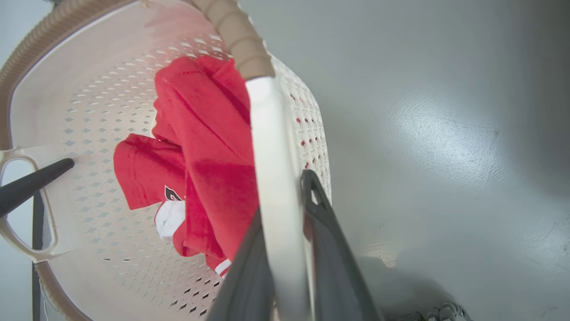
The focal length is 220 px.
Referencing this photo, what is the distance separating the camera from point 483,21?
0.262 meters

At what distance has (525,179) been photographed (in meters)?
0.273

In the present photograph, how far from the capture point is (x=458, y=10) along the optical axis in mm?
249

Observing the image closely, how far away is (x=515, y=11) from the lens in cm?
26.6

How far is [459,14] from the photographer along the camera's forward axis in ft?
0.822

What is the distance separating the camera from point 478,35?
259 mm

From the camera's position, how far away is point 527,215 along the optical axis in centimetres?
26.8

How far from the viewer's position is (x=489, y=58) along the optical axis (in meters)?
0.265
